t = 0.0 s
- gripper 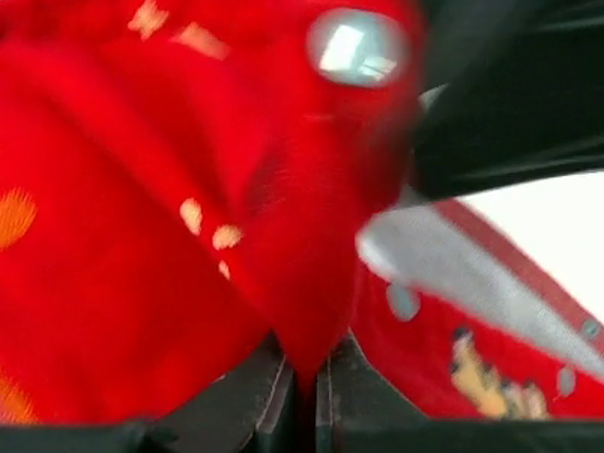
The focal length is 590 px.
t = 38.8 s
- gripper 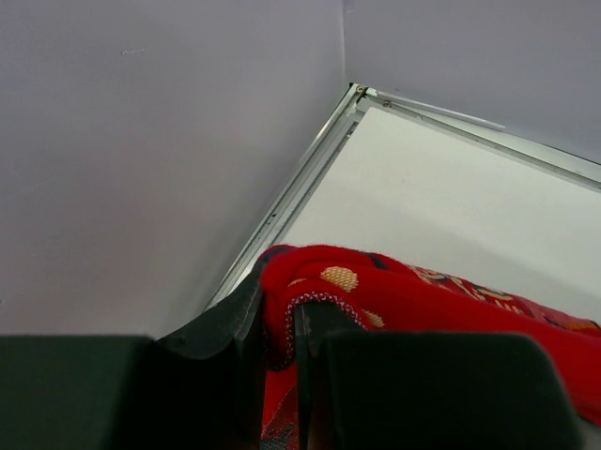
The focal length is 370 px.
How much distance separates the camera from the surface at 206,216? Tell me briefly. Estimated at 39.4 cm.
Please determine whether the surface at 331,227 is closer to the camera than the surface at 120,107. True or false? false
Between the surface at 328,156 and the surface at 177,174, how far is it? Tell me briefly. ~22.8 cm
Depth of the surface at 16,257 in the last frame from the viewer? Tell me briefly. 23.6 cm, roughly.
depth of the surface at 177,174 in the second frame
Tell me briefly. 32.7 cm.
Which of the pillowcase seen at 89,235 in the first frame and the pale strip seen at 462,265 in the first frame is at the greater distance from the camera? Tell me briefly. the pale strip
